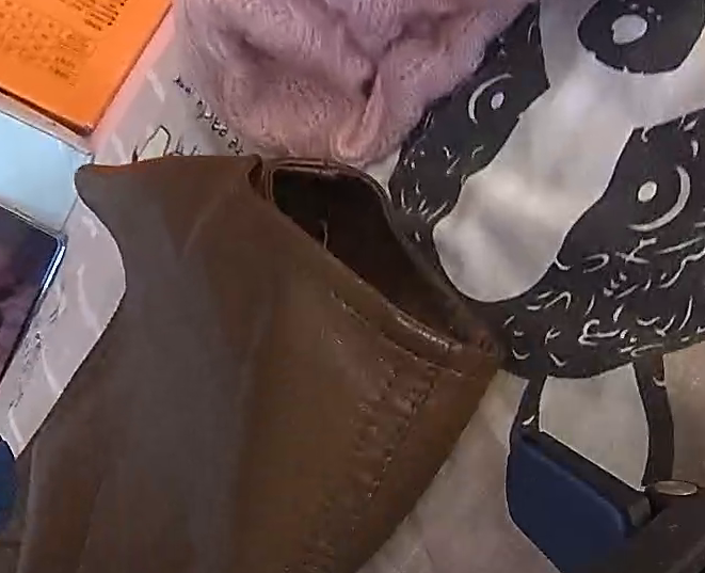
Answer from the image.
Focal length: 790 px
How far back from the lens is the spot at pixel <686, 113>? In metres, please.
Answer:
The z-distance from the camera to the spot at pixel <686, 113> is 0.160 m.
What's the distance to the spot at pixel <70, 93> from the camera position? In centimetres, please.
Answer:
The spot at pixel <70, 93> is at a depth of 55.6 cm.
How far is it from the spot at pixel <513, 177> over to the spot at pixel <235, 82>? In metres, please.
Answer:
The vector from the spot at pixel <513, 177> to the spot at pixel <235, 82> has a length of 0.105 m.
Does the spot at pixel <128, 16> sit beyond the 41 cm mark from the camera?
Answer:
yes
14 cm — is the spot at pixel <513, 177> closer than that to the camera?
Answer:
no
